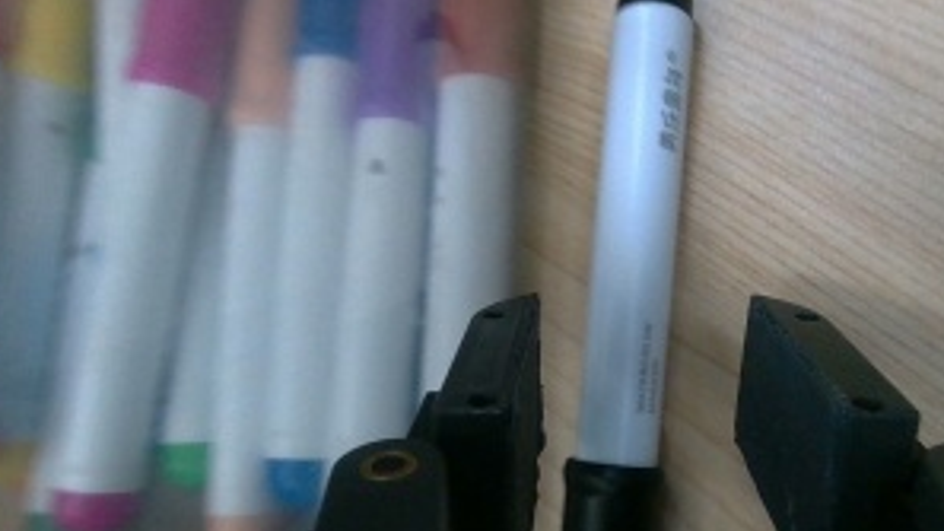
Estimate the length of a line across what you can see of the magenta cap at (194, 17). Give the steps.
Real span ~ 1.8 cm
Opposite edges: (143, 7), (234, 25)
Span in the image = sqrt((234 - 143)**2 + (25 - 7)**2) = 93 px
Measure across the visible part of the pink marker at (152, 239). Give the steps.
Real span ~ 1.7 cm
Opposite edges: (103, 230), (184, 246)
Span in the image = sqrt((184 - 103)**2 + (246 - 230)**2) = 83 px
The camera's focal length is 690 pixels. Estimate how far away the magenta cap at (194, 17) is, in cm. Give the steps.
Distance = focal length * real span / span in the image = 690 * 1.8 / 93 = 13.4 cm
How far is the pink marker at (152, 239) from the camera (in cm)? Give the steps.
Distance = focal length * real span / span in the image = 690 * 1.7 / 83 = 14.1 cm
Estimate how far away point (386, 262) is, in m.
0.129
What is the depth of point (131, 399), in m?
0.138
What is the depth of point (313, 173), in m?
0.137
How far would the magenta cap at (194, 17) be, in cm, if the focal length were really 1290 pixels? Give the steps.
Distance = focal length * real span / span in the image = 1290 * 1.8 / 93 = 25.0 cm
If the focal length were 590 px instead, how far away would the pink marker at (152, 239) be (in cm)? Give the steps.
Distance = focal length * real span / span in the image = 590 * 1.7 / 83 = 12.1 cm
